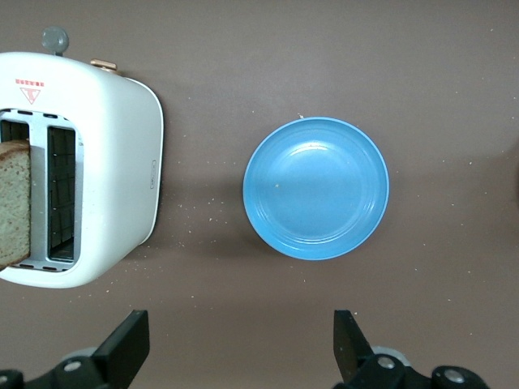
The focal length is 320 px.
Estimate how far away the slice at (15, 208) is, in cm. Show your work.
True span ≈ 11.3 cm
Opposite edges: (15, 140), (15, 263)
Span in pixels = 263 - 140 = 123 px
Distance = focal length * true span / span in pixels = 320 * 11.3 / 123 = 29.4 cm
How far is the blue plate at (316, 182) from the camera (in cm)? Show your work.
True span ≈ 19.7 cm
Opposite edges: (243, 188), (388, 188)
Span in pixels = 388 - 243 = 145 px
Distance = focal length * true span / span in pixels = 320 * 19.7 / 145 = 43.5 cm
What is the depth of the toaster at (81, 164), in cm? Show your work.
True span ≈ 20.9 cm
Opposite edges: (81, 62), (81, 284)
Span in pixels = 284 - 62 = 222 px
Distance = focal length * true span / span in pixels = 320 * 20.9 / 222 = 30.1 cm
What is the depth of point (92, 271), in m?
0.31
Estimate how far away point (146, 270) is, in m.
0.48
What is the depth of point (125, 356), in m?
0.12
